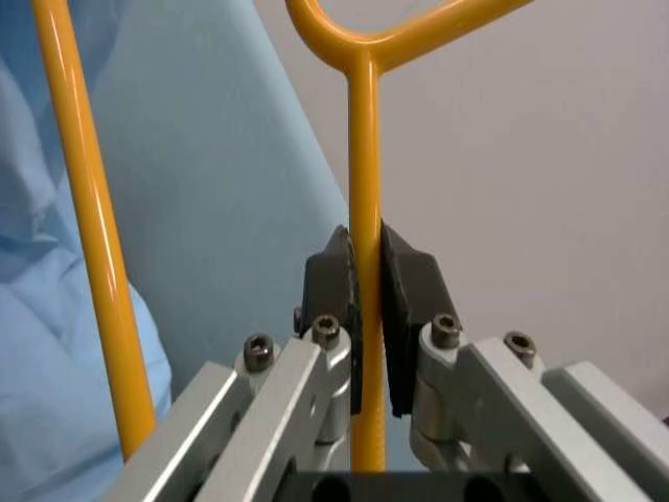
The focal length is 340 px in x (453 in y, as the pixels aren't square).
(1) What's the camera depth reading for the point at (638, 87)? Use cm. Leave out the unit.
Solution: 61
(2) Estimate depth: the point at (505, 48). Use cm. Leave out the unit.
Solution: 65
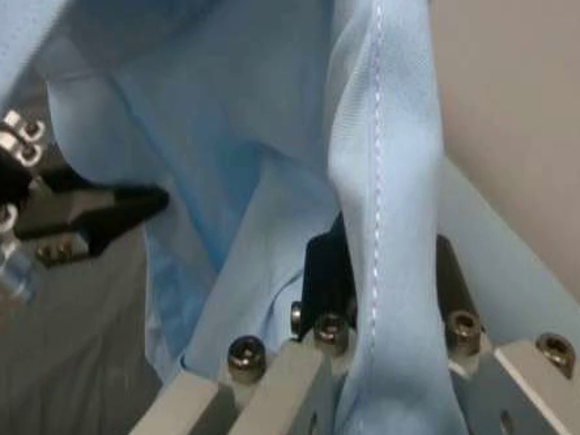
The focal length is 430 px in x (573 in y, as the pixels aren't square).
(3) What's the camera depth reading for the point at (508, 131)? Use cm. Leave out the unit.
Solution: 57
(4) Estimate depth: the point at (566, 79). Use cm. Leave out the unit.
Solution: 50
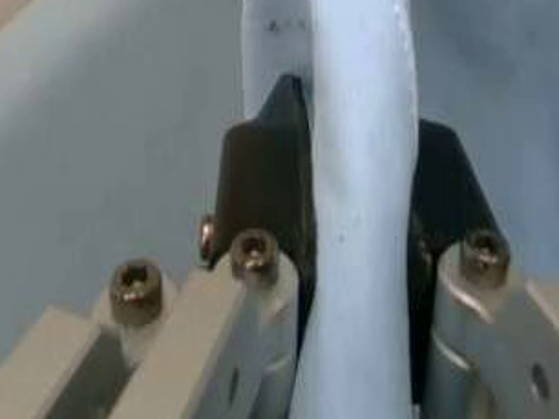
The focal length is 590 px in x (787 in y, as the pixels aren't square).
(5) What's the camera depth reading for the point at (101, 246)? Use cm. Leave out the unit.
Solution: 61
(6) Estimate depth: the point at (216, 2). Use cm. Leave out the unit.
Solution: 69
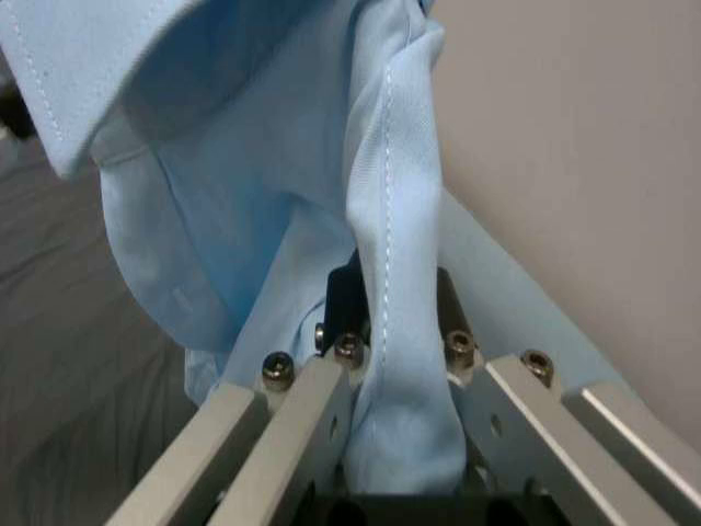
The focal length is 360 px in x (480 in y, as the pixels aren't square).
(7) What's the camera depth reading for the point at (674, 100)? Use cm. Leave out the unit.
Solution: 42
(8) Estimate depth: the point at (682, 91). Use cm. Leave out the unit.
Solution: 41
